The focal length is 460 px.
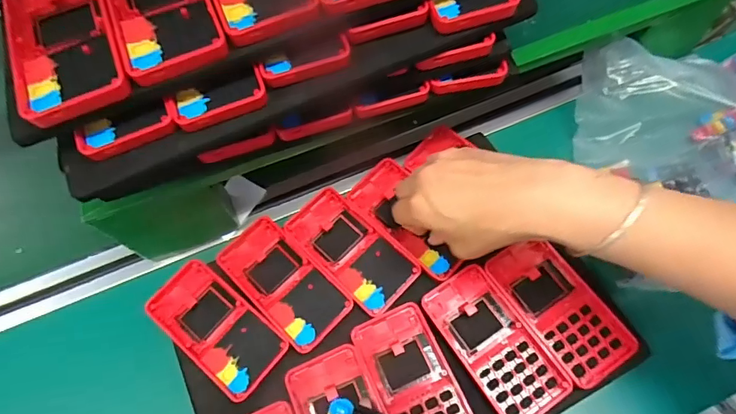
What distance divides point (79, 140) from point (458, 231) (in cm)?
26.0

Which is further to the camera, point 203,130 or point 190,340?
point 190,340

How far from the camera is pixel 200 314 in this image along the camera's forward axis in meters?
0.42

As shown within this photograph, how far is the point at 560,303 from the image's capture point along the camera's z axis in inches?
15.26

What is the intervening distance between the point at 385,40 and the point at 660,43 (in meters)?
0.36

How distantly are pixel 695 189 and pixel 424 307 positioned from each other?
22.7cm

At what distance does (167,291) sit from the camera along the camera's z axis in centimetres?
40.8

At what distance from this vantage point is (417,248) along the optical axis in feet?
1.35

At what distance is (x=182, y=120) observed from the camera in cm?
29.6

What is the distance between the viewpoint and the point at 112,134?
0.30 metres

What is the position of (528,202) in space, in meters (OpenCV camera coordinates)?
(0.107, -0.003, 0.302)

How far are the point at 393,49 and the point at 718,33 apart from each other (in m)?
0.42

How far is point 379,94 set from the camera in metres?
0.36

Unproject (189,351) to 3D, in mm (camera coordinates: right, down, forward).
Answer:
(-150, 121, 383)

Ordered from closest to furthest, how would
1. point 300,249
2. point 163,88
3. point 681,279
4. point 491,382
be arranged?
point 681,279 < point 163,88 < point 491,382 < point 300,249

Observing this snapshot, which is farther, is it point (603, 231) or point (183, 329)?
point (183, 329)

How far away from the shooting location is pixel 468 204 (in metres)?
0.32

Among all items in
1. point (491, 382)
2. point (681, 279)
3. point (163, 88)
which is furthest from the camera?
point (491, 382)

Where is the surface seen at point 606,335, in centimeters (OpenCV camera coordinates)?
(19.7, 10.6, 37.7)

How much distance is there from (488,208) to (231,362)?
0.799 ft

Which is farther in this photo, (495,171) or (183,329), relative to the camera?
(183,329)

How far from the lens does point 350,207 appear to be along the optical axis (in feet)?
1.41

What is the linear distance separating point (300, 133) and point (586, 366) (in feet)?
0.96
